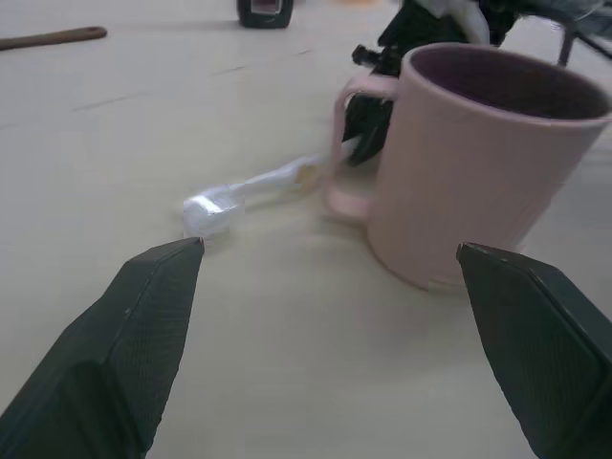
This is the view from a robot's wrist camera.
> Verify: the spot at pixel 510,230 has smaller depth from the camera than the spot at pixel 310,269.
yes
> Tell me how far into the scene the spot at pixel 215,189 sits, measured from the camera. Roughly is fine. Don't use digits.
two hundred eighteen millimetres
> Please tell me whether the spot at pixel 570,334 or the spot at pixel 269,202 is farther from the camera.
the spot at pixel 269,202
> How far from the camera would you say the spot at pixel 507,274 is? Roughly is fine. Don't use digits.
seventy-eight millimetres
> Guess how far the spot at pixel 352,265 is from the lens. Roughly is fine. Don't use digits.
one hundred ninety-two millimetres
